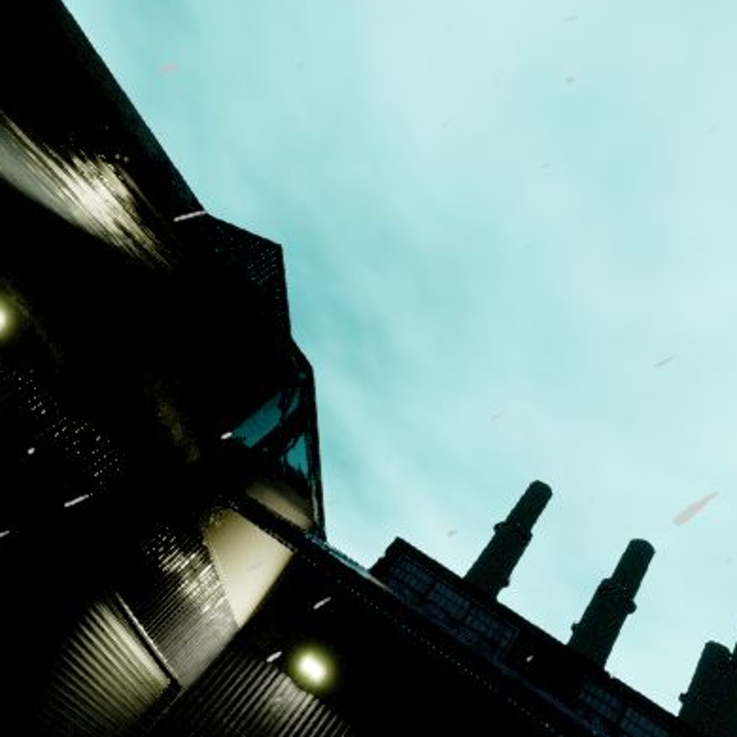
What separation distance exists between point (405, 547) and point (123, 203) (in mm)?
12835

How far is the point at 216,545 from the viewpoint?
34.2ft

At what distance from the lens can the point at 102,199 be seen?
8291 mm

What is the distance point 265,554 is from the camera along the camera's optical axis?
1219cm

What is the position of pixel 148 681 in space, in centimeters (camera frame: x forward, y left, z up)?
(1098, 403, -578)

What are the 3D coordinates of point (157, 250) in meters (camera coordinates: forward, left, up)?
(8.84, 2.85, 1.55)

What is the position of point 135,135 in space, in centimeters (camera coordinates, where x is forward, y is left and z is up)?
(583, 203, 201)

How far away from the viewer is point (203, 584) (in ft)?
35.0

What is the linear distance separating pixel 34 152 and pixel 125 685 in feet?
27.6

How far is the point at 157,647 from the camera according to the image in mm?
10343

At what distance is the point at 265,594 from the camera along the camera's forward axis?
13.1 metres

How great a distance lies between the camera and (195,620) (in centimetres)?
1103

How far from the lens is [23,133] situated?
7.93m

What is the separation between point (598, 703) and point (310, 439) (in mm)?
10764

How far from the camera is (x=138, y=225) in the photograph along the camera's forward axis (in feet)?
27.3

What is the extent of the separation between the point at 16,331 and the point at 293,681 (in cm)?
831
